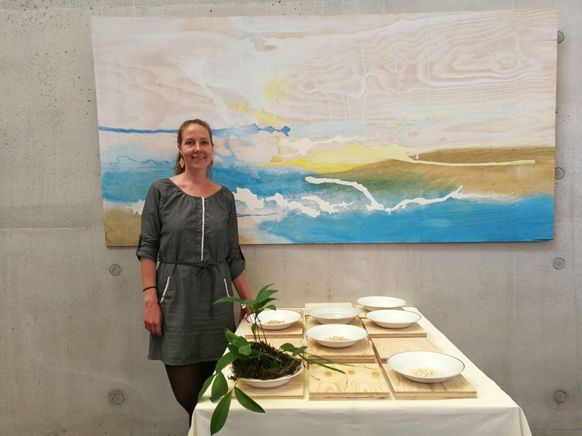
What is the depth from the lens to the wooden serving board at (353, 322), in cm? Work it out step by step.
Opposite edges: (305, 322), (362, 321)
Actual span parallel to the image plane ≈ 24.2 cm
Span in the image = √((362 - 305)² + (322 - 321)²) = 57 px
Focal length ≈ 450 px
Distance from the camera = focal length × actual span / span in the image = 450 × 24.2 / 57 = 191.1 cm
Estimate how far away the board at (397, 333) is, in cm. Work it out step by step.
Opposite edges: (364, 327), (426, 333)
Actual span parallel to the image plane ≈ 25.6 cm
Span in the image = √((426 - 364)² + (333 - 327)²) = 62 px
Distance from the camera = focal length × actual span / span in the image = 450 × 25.6 / 62 = 185.8 cm
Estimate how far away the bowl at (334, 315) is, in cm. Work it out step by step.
Opposite edges: (308, 313), (359, 313)
Actual span parallel to the image plane ≈ 22.0 cm
Span in the image = 359 - 308 = 51 px
Distance from the camera = focal length × actual span / span in the image = 450 × 22.0 / 51 = 194.1 cm
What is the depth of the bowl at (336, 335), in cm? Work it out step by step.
Opposite edges: (306, 335), (367, 335)
Actual span parallel to the image plane ≈ 22.0 cm
Span in the image = 367 - 306 = 61 px
Distance from the camera = focal length × actual span / span in the image = 450 × 22.0 / 61 = 162.3 cm
